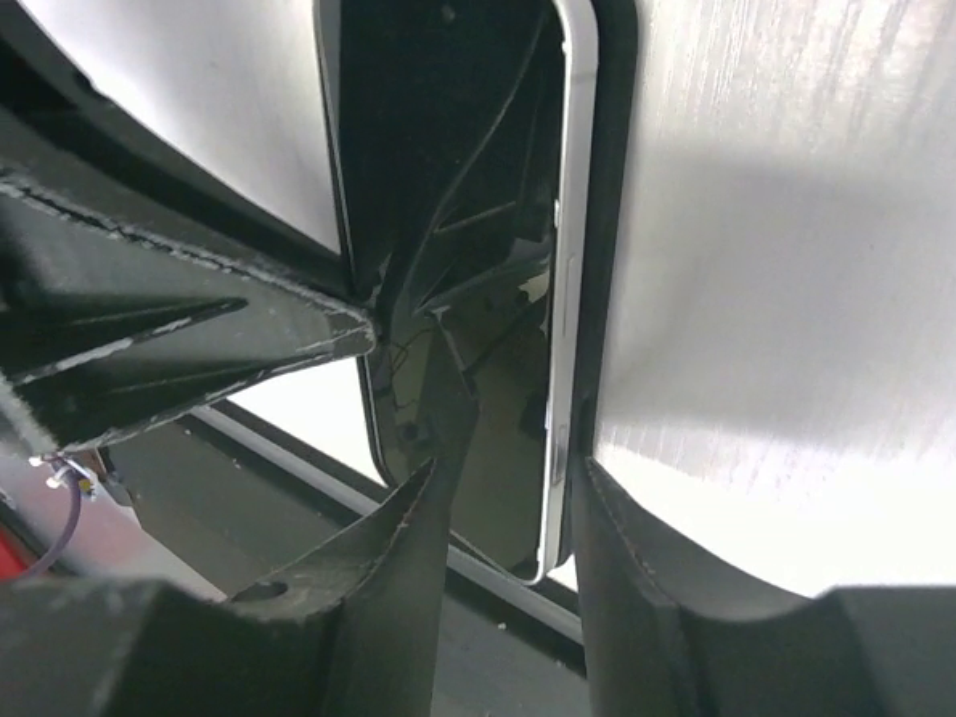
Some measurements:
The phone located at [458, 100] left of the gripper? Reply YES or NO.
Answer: YES
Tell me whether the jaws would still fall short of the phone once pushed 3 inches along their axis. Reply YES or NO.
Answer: NO
